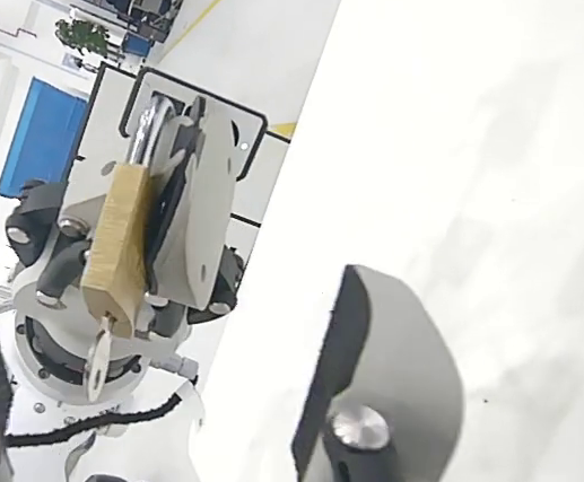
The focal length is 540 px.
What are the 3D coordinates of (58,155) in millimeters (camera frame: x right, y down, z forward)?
(-879, -355, 1985)

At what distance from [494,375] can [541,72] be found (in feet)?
0.522

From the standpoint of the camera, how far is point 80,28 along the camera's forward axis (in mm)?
5385

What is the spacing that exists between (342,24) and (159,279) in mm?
485

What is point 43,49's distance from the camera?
5.626 metres

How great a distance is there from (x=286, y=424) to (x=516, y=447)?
199 mm

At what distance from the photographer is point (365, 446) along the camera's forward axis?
8.3 centimetres

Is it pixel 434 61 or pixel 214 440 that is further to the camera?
pixel 214 440

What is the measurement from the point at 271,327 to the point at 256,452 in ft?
0.364

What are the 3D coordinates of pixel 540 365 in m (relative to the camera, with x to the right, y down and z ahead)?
(0.106, 0.054, 0.266)

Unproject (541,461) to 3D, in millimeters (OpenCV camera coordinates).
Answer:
(102, 90, 247)

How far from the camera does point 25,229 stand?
168mm

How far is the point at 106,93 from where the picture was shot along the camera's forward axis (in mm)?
1990

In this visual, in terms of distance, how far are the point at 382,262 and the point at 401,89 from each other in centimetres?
13.4

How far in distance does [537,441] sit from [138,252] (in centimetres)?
20.2

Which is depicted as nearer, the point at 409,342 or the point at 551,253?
the point at 409,342

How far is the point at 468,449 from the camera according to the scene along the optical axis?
0.279 metres

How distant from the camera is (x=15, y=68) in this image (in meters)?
5.581

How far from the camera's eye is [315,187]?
1.668 ft

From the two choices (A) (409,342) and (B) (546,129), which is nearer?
(A) (409,342)

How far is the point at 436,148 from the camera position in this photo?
384mm

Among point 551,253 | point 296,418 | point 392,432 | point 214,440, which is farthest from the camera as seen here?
point 214,440

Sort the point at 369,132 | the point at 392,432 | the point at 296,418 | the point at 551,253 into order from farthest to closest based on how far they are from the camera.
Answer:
the point at 369,132, the point at 296,418, the point at 551,253, the point at 392,432
